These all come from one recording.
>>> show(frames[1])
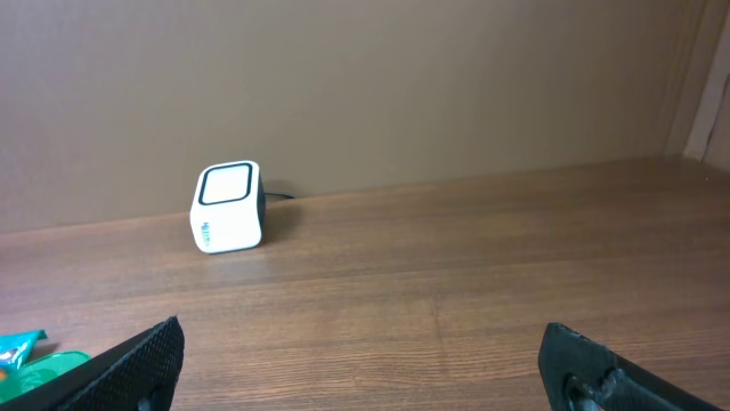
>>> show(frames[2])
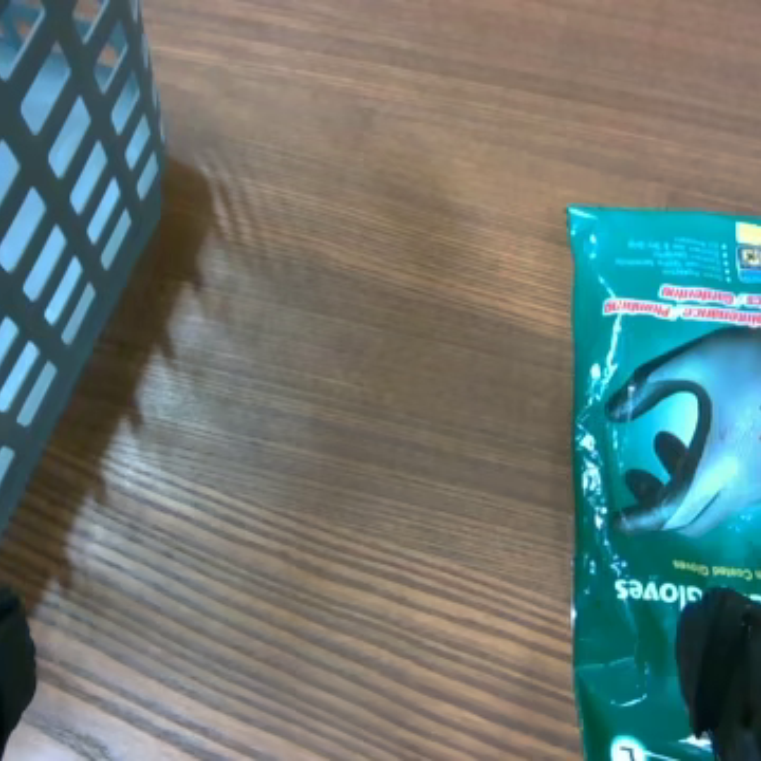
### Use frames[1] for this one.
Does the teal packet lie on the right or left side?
left

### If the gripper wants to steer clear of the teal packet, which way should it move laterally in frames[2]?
left

